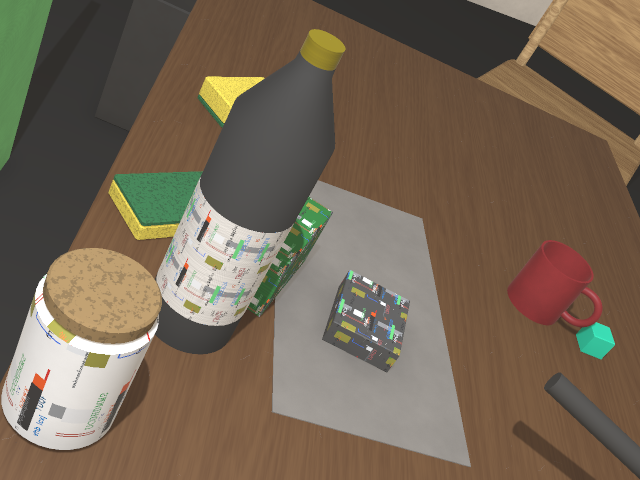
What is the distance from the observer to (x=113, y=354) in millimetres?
566

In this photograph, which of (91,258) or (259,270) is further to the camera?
(259,270)

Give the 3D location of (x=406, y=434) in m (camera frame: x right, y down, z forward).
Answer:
(0.083, 0.187, 0.803)

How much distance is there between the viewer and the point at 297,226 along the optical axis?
843 millimetres

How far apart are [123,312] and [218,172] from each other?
0.15 m

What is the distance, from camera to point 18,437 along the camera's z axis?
0.62 metres

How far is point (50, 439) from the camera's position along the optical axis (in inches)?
24.24

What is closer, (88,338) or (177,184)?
(88,338)

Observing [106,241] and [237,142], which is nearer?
[237,142]

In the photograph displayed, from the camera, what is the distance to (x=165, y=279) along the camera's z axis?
73.5cm

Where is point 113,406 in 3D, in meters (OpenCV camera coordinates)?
(-0.153, 0.124, 0.620)

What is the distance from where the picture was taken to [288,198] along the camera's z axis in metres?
0.66

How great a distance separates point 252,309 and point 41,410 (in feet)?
0.90

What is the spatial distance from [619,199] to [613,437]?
2.602ft

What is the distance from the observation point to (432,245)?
1082 mm

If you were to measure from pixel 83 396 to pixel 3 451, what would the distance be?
82 millimetres

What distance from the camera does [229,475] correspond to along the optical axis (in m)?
0.68
